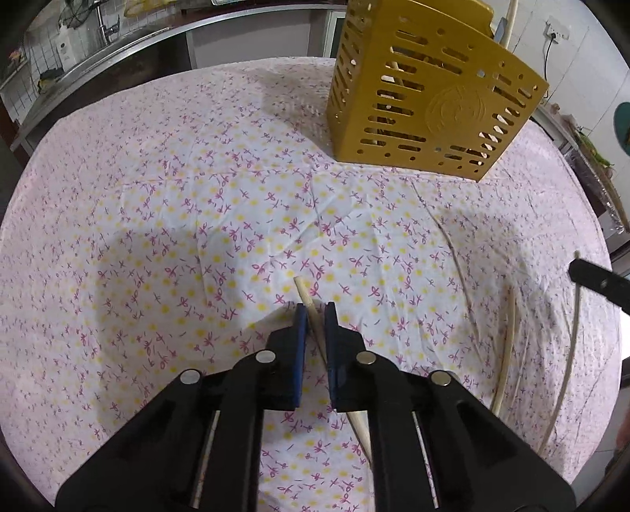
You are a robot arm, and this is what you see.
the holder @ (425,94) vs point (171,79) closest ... The holder @ (425,94)
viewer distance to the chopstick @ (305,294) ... 5 in
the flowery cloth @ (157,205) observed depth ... 5 in
